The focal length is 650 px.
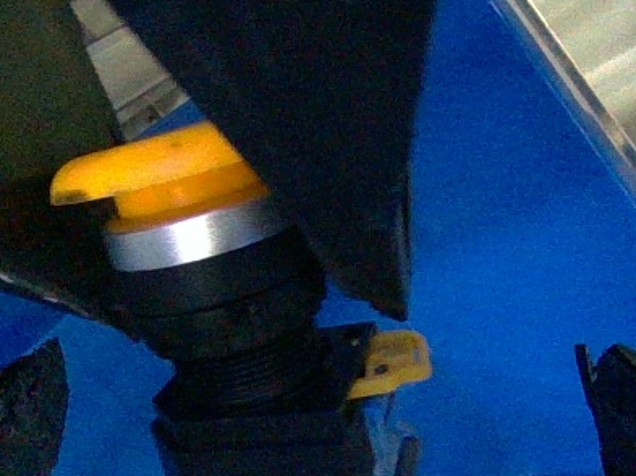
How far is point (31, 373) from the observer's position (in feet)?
0.29

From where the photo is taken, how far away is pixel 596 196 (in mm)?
312

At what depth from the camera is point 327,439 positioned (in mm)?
97

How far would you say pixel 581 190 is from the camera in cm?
31.3

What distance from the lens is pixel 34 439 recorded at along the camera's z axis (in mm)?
87

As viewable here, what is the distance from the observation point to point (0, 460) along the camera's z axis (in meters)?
0.08

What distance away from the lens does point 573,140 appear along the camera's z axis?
0.30m
